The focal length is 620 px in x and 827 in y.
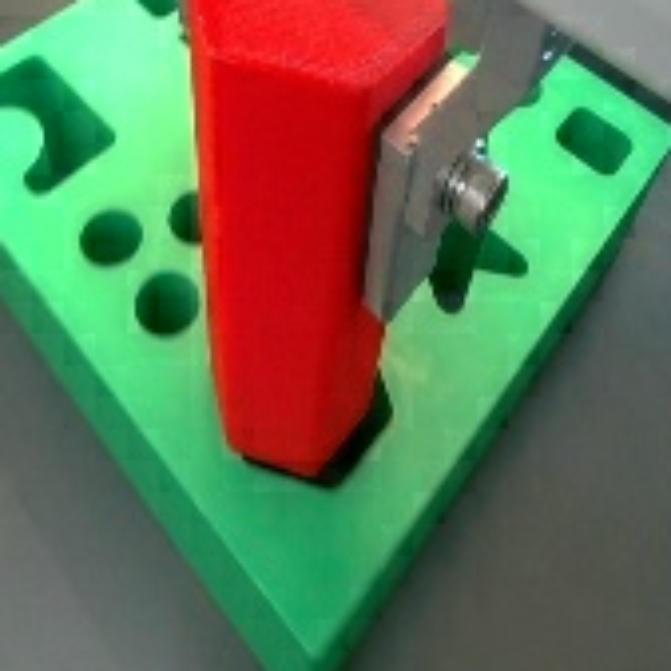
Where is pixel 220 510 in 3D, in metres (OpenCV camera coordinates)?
(-0.032, 0.036, 0.170)

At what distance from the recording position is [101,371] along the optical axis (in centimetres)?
18.6

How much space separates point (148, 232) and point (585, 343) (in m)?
0.19

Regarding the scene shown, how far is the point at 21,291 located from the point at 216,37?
14.5 centimetres

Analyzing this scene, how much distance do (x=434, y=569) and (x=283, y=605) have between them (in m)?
0.08

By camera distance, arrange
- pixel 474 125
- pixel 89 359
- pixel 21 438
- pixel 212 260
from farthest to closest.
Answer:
pixel 21 438, pixel 89 359, pixel 212 260, pixel 474 125

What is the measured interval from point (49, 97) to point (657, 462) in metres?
0.28

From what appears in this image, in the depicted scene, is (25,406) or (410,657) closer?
(410,657)

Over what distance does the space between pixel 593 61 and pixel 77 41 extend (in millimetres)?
282

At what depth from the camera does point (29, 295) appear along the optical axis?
0.683 feet

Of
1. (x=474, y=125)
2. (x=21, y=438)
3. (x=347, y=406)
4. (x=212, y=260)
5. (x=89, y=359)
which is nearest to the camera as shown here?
(x=474, y=125)

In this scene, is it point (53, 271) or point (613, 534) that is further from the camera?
point (613, 534)

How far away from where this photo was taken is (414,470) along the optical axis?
18.4 centimetres

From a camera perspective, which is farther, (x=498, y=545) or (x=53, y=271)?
(x=498, y=545)

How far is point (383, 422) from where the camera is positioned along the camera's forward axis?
198mm

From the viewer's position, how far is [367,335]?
15.2 cm

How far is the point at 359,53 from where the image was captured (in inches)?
4.33

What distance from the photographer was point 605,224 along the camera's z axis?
24.3 centimetres

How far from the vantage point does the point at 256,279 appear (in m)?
0.13

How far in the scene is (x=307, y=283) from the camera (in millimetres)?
132

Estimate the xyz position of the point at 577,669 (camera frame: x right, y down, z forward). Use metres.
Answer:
(0.080, 0.083, 0.213)

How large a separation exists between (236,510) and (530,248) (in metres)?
0.13

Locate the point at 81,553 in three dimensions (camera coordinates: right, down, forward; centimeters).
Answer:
(-8.9, 5.7, 20.8)
